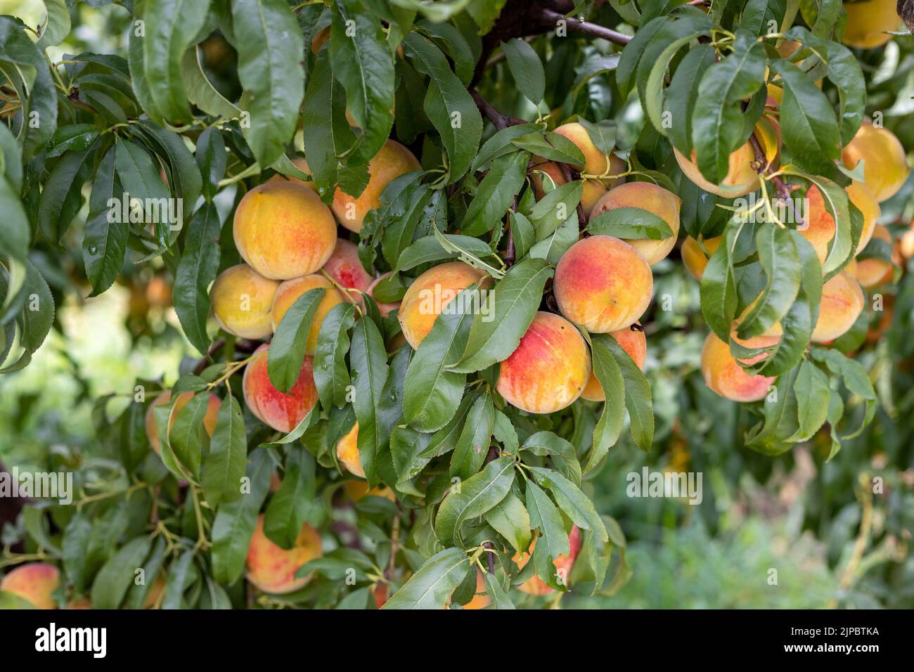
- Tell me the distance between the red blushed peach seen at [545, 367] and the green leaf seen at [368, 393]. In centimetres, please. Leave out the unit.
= 13.9
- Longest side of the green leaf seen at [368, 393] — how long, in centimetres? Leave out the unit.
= 12.3
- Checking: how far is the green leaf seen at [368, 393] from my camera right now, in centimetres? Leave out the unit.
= 86.3
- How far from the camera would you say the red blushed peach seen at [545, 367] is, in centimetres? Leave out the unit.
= 81.2
